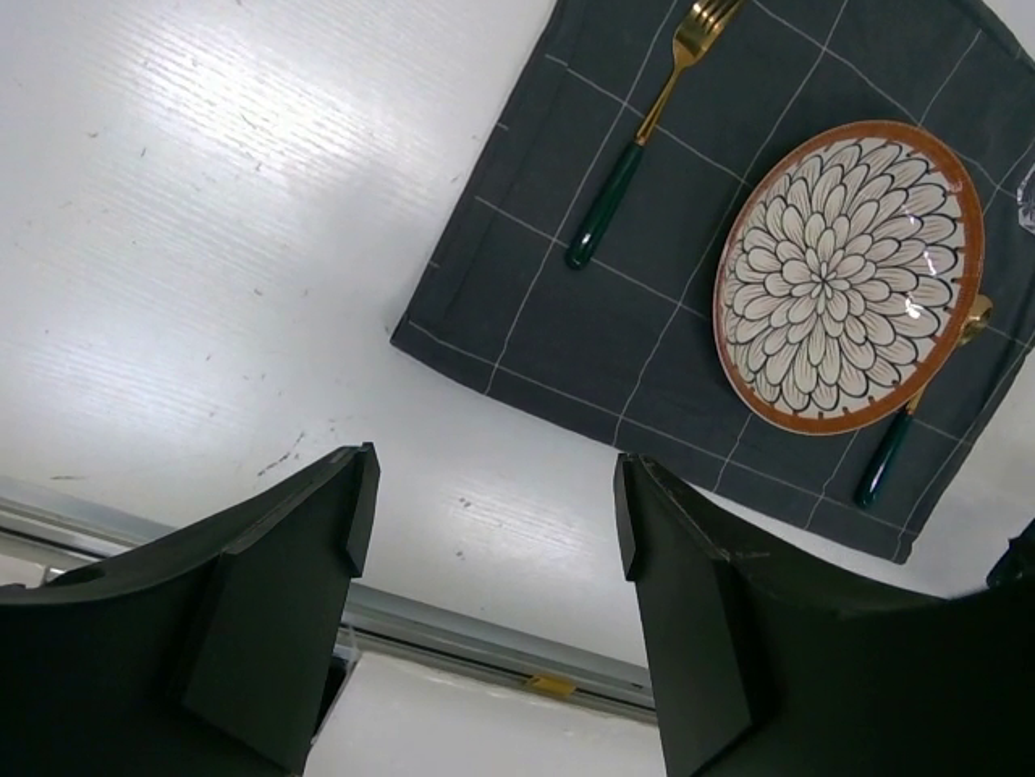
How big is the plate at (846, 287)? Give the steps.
Physical size ≈ 20.5 cm
Opposite edges: (788, 429), (907, 125)
Apparent size = √((907 - 788)² + (429 - 125)²) = 326 px
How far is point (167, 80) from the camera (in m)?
0.33
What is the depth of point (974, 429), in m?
0.52
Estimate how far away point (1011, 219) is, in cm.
46.9
